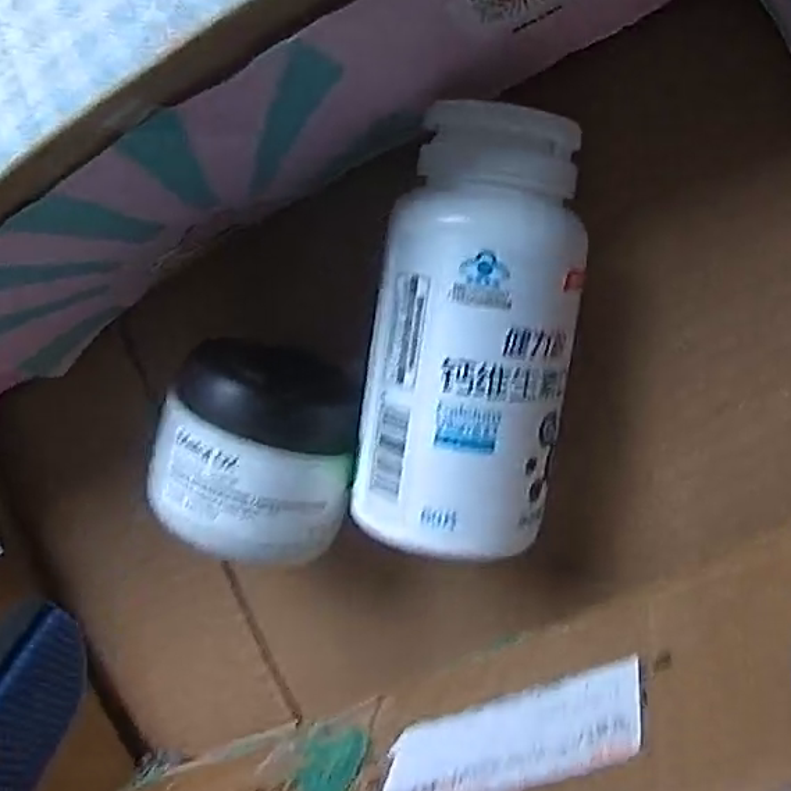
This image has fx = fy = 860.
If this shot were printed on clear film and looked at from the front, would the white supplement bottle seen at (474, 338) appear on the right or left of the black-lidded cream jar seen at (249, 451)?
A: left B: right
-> B
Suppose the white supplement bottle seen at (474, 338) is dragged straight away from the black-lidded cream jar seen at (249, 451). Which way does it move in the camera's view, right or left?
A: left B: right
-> B
